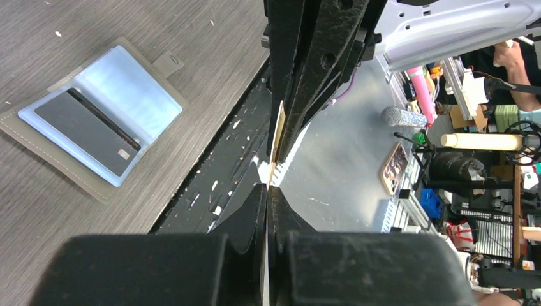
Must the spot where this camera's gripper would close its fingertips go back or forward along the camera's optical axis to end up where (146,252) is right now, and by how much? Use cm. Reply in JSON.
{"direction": "back", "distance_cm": 11.7}

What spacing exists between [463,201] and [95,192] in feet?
13.838

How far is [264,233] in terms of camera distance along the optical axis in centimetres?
8.2

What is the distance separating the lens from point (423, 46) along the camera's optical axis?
66.0 centimetres

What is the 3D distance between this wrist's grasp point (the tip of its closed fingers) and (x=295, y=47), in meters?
0.082

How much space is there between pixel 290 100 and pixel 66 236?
24.8 centimetres

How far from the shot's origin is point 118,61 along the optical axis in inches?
11.43

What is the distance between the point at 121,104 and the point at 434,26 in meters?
0.399

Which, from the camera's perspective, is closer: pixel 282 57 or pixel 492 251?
pixel 282 57

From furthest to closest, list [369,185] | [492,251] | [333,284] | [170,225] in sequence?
[492,251]
[369,185]
[170,225]
[333,284]

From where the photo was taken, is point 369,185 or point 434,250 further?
point 369,185

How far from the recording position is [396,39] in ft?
1.252

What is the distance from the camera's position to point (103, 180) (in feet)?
0.816

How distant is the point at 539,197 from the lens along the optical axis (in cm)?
240.4

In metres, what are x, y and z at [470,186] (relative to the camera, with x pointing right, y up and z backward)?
(2.112, -0.345, -2.881)

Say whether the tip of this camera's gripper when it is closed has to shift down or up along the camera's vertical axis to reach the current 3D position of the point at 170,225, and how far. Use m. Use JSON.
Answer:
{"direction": "down", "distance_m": 0.067}

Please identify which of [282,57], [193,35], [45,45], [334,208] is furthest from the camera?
[334,208]

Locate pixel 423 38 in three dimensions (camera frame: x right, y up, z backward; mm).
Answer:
(215, 162, -383)

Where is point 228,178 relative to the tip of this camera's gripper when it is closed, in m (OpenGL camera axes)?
(-0.055, -0.017, -0.235)

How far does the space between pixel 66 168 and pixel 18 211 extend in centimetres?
6.0

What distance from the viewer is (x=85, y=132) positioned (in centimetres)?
25.1

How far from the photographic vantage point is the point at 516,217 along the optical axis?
7.501 ft

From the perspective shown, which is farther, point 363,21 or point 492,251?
point 492,251

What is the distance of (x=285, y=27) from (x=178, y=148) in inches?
9.12

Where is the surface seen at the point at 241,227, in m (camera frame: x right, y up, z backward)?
(-0.009, -0.022, -0.082)

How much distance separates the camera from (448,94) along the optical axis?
1219 mm

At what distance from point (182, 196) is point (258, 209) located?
0.261m
